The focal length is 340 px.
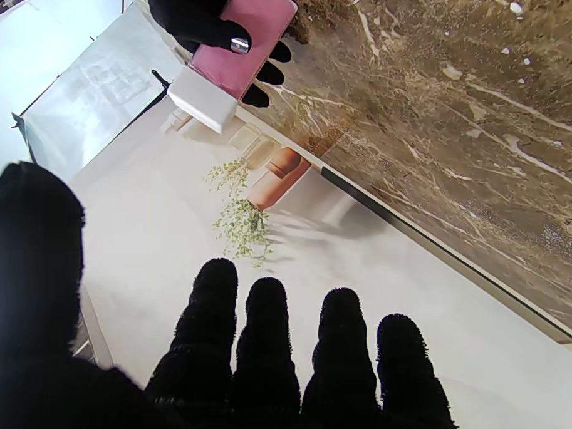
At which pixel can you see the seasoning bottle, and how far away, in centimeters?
(244, 50), 28.8 centimeters

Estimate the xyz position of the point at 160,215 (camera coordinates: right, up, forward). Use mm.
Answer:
(-344, -3, 907)

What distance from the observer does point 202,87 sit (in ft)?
0.987

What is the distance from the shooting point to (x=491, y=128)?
270 mm

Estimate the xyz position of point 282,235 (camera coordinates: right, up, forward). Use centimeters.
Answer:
(-1.0, -4.5, 74.0)

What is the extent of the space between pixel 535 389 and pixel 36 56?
10.849ft

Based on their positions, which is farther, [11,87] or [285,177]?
[11,87]

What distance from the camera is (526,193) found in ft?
0.981

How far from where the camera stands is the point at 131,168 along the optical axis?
105.0 centimetres

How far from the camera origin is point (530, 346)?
511 mm

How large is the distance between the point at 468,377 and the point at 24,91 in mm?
3346

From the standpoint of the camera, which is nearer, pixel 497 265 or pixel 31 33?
pixel 497 265

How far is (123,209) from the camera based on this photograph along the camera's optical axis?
38.47 inches

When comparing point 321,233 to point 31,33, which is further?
point 31,33

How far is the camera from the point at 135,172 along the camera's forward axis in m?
1.034

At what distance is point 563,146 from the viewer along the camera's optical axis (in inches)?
9.28

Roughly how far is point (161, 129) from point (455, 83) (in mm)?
993

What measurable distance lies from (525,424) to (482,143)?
0.410 metres
